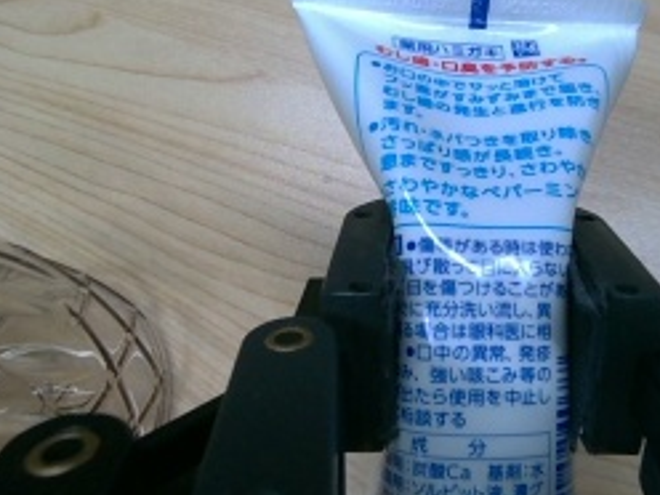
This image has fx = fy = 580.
Input: Is the white tube at (x=477, y=240) less than 15 cm out from the lens?
Output: Yes.
Input: What's the camera's distance to the point at (x=174, y=395), in cm?
Output: 16.3 cm.
Input: what's the real distance the white tube at (x=477, y=240) to the point at (x=509, y=41)
Answer in cm.
Output: 3.1 cm.
Input: Tell me the distance from the camera to the point at (x=493, y=25). Answer in cm.
Output: 8.4 cm.
